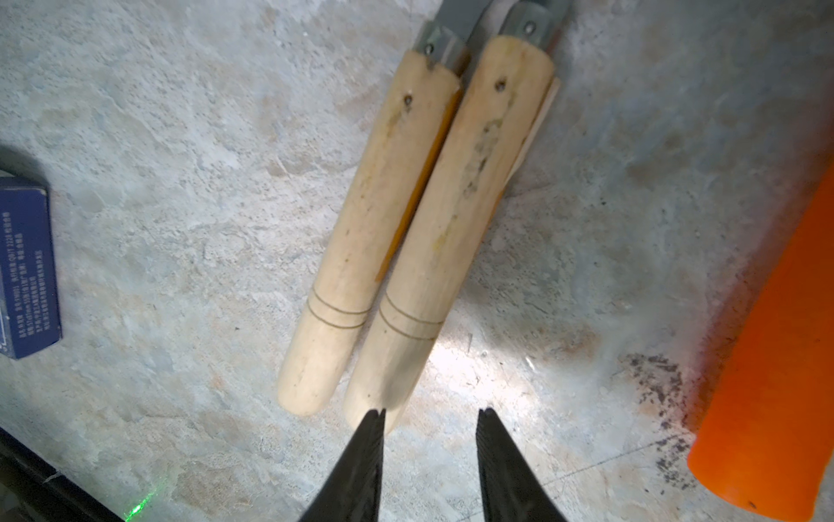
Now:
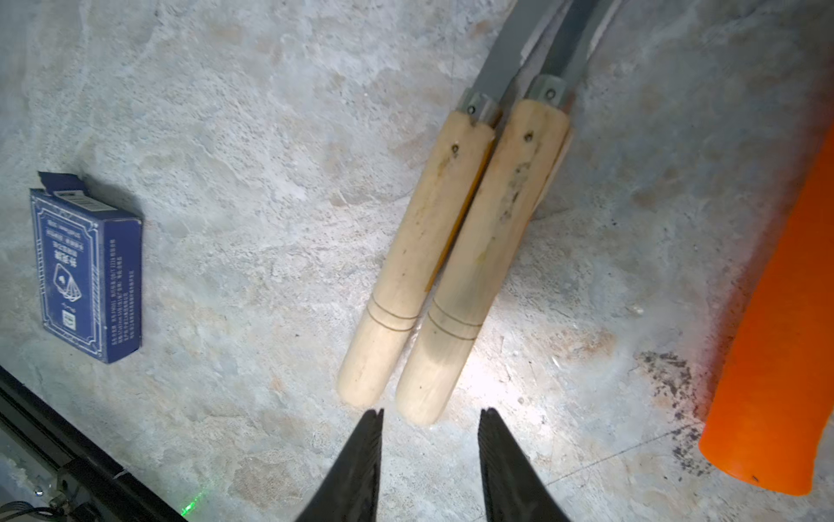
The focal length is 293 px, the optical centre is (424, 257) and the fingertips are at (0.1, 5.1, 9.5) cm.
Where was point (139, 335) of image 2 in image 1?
[57, 326]
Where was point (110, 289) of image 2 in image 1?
[10, 272]
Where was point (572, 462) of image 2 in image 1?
[545, 472]
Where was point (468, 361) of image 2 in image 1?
[428, 362]
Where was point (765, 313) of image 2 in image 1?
[776, 314]
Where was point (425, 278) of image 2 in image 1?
[375, 265]
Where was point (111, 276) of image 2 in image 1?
[10, 257]
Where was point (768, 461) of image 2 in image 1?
[768, 486]
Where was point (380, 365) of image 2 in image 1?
[323, 367]
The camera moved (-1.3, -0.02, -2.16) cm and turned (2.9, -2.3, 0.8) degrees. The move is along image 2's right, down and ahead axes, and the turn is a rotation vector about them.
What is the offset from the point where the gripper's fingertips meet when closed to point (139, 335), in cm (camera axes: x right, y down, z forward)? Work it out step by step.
Same point in image 1: (57, 326)
Lens distortion: small
With the camera's turn undone = (57, 326) rotated by (-2.9, 2.3, -0.8) degrees = (82, 343)
Shift in x = 82 - 139 = -57 px
Pixels from centre = 82 - 424 = -342 px
Depth = (focal length * move right - pixels from centre * move ahead) / shift = (293 * (-1.3) - (-342) * (-2.16)) / (-57) = (-380.9 - 738.72) / (-57) = -1119.62 / (-57) = 19.6 cm
Right of the camera: about -19.2 cm
Down from the camera: about 4.9 cm
From the fingertips = (right, down, depth) - fingertips = (-19.2, 4.9, 19.6) - (0.1, 5.1, 9.5) = (-19.3, -0.2, 10.1) cm
Between the fingers? no
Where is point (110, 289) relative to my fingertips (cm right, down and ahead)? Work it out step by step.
Same point in image 1: (10, 272)
Lens distortion: small
With the camera's turn undone = (10, 272) rotated by (-2.9, 2.3, -0.8) degrees = (42, 291)
Shift in x = 42 - 110 = -68 px
Pixels from centre = 42 - 424 = -382 px
Depth = (focal length * move right - pixels from centre * move ahead) / shift = (293 * (-1.3) - (-382) * (-2.16)) / (-68) = (-380.9 - 825.12) / (-68) = -1206.02 / (-68) = 17.7 cm
Right of the camera = (x - centre x) * depth / focal length = (110 - 424) * 17.7 / 293 = -19.0 cm
Down from the camera = (y - centre y) * depth / focal length = (289 - 257) * 17.7 / 293 = 1.9 cm
From the fingertips = (right, down, depth) - fingertips = (-19.0, 1.9, 17.7) - (0.1, 5.1, 9.5) = (-19.1, -3.2, 8.2) cm
Between the fingers? no
